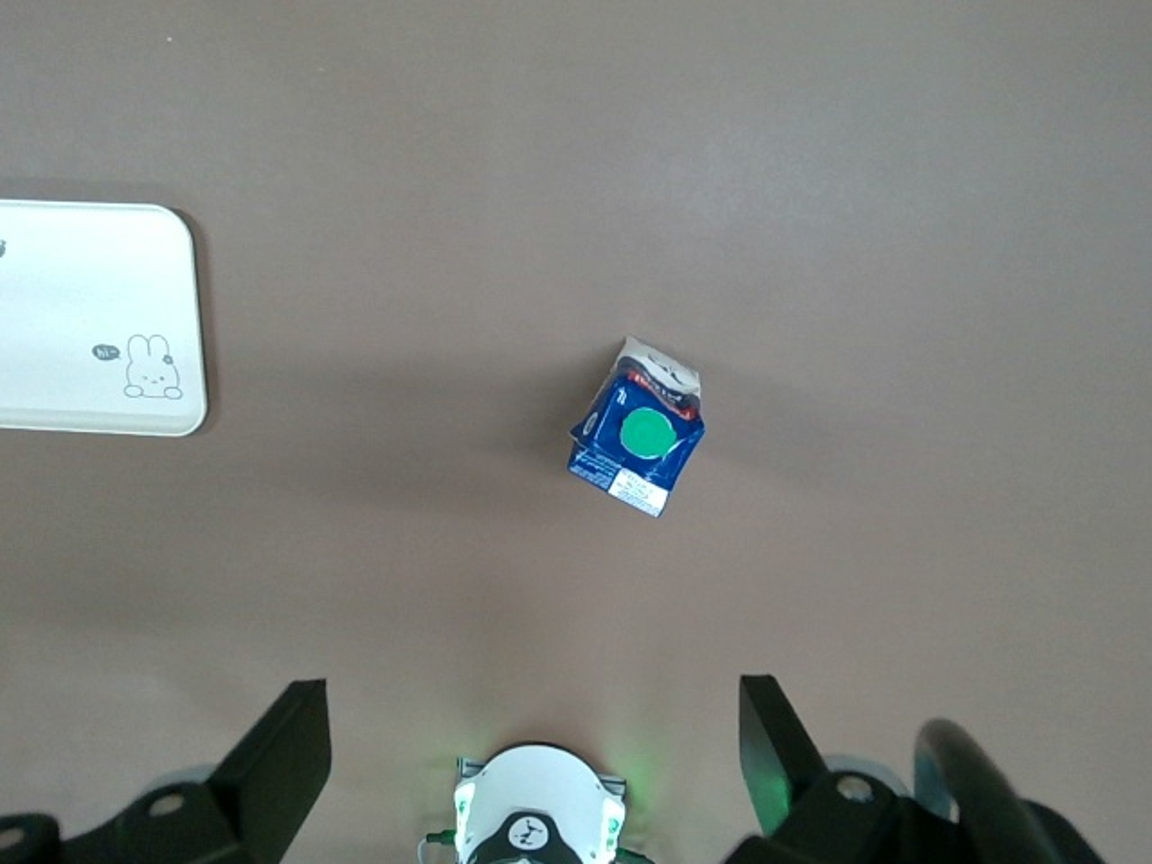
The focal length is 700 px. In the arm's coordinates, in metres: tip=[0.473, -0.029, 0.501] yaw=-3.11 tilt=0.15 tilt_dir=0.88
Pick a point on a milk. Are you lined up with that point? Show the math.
Milk: pixel (636, 449)
Spot straight below the gripper: (604, 419)
Offset right in the picture ≈ 0.021 m
Offset up in the picture ≈ -0.018 m
Picture right, in the arm's axes = (cos(yaw), sin(yaw)) = (cos(-3.11), sin(-3.11)) = (-1.000, -0.032)
Picture up, in the arm's axes = (-sin(yaw), cos(yaw)) = (0.032, -1.000)
Move = offset right * picture right + offset up * picture up = 0.021 * (-1.000, -0.032) + (-0.018) * (0.032, -1.000) = (-0.022, 0.017) m
Goal = tip + move = (0.473, -0.029) + (-0.022, 0.017) = (0.451, -0.012) m
Length of the move = sqrt((-0.022)^2 + 0.017^2) = 0.028 m
Lined up (within 0.02 m)? 0.028 >= 0.02, so no
